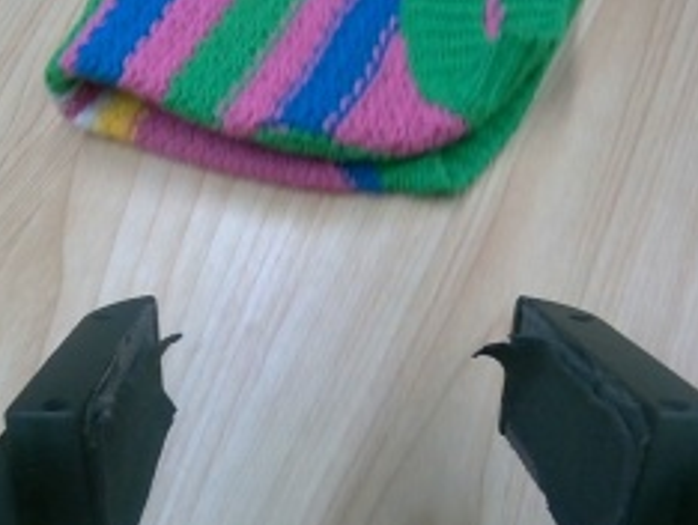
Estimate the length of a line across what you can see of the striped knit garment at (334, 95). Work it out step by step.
Real size ≈ 14.0 cm
Opposite edges: (55, 95), (532, 95)
Size in pixels = 532 − 55 = 477 px
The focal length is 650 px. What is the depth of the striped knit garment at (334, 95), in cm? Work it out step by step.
Distance from the camera = focal length × real size / size in pixels = 650 × 14.0 / 477 = 19.1 cm
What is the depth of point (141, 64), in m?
0.19
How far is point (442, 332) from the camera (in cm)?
15.3
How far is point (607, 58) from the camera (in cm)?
17.2
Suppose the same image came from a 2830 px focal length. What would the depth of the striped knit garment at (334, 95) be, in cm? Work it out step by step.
Distance from the camera = focal length × real size / size in pixels = 2830 × 14.0 / 477 = 83.1 cm
